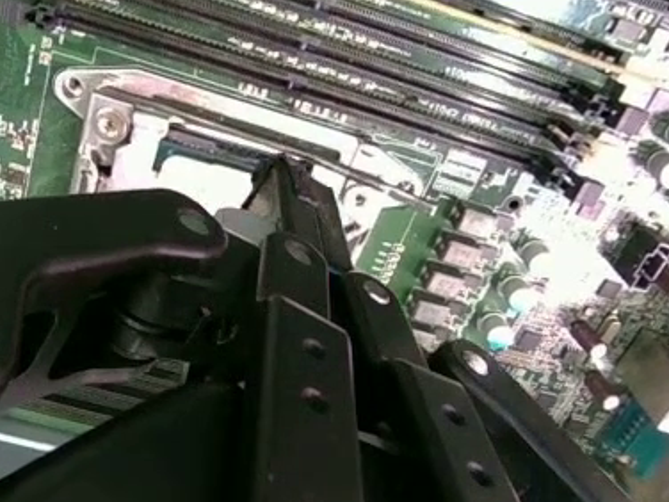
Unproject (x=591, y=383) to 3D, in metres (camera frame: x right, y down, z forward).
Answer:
(0.083, 0.043, 0.242)

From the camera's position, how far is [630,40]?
19.2 centimetres

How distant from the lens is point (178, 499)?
7.2 centimetres

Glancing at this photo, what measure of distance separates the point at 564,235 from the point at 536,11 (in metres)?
0.067

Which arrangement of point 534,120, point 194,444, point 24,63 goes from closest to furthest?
point 194,444
point 24,63
point 534,120

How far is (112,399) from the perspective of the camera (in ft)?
0.750

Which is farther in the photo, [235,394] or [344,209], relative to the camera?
[344,209]

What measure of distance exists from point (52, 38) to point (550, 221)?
0.488 feet

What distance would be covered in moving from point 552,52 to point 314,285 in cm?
11.0

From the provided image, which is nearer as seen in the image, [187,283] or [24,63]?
[187,283]

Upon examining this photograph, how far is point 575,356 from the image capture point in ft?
0.784

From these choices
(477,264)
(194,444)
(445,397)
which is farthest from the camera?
(477,264)

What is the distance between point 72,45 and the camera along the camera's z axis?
0.175 meters

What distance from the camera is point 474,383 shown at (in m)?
0.120

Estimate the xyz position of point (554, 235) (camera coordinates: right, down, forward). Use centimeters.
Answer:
(6.4, -0.4, 21.8)

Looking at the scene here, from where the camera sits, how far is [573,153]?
0.191m

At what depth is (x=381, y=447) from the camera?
9.6 cm

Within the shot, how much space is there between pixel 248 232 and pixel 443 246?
0.093m

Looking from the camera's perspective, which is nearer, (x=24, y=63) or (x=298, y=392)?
(x=298, y=392)

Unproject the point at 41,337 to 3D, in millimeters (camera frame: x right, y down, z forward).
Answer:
(-40, 12, 93)

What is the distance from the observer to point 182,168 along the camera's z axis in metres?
0.186

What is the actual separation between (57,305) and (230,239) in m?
0.037

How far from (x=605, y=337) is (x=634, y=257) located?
0.101 feet
